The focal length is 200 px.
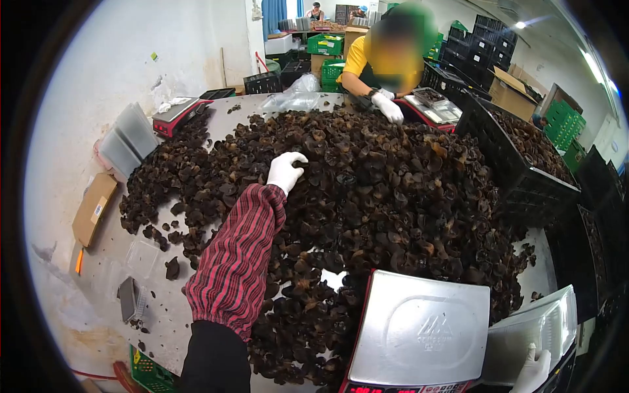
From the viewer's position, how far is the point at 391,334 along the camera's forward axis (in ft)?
0.967

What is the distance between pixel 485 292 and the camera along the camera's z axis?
33.1 cm

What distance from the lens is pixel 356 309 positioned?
0.376 metres

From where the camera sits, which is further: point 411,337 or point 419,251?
point 419,251

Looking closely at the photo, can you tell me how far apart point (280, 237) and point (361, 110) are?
674mm

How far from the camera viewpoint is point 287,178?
394 millimetres

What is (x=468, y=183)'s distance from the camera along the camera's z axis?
0.400 m

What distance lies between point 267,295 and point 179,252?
0.314 metres

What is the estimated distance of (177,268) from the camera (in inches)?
16.31

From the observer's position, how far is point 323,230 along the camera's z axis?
1.587 ft

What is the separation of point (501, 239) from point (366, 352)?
503 mm

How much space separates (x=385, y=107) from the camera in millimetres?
747

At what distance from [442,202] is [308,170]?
322 mm

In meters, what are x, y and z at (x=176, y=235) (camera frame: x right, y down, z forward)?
(-0.475, 0.088, 0.472)

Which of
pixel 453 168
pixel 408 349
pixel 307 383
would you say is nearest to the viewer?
pixel 408 349

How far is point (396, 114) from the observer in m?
0.746

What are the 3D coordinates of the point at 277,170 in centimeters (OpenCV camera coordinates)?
(-11.4, -7.4, 40.0)

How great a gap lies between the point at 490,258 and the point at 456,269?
0.118m

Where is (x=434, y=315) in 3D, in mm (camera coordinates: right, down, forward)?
(199, 211, 312)

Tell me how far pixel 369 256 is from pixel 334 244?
3.62 inches

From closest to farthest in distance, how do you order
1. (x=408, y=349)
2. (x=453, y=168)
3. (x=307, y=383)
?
(x=408, y=349) < (x=307, y=383) < (x=453, y=168)
